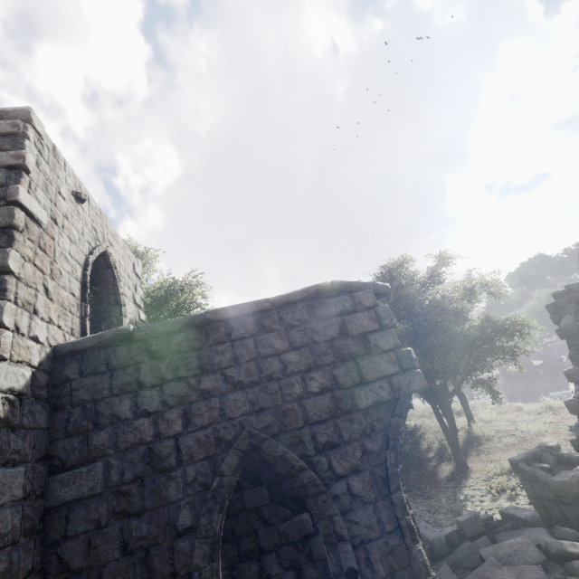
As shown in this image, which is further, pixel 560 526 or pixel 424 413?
pixel 424 413

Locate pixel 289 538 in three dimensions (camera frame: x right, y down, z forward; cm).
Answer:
(-1, 541, 629)

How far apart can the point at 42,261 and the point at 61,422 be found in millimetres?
2706

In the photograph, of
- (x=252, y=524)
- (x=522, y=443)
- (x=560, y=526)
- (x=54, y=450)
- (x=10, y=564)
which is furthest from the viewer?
(x=522, y=443)

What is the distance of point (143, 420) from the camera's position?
4.48 metres

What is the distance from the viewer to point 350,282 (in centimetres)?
584

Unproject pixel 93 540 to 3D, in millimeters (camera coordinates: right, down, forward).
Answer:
(-2586, 3315, 3822)

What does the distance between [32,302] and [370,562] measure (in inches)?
247

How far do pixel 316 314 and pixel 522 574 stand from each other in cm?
587

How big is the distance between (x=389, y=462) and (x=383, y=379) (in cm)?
127

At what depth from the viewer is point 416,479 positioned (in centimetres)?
1352

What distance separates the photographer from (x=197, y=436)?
14.6 ft

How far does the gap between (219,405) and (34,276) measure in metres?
3.66

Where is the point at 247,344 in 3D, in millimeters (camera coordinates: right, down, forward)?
(-749, 974, 5152)

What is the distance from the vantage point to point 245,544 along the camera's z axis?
6199 millimetres

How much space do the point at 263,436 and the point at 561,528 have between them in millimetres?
7521

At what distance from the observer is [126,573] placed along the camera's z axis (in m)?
3.72

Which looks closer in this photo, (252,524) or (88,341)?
(88,341)

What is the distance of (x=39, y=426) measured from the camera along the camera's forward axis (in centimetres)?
411

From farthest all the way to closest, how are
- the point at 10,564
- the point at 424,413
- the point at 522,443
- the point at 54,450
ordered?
1. the point at 424,413
2. the point at 522,443
3. the point at 54,450
4. the point at 10,564

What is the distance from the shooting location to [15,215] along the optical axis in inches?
178

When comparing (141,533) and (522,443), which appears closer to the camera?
(141,533)

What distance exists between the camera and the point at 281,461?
441 centimetres
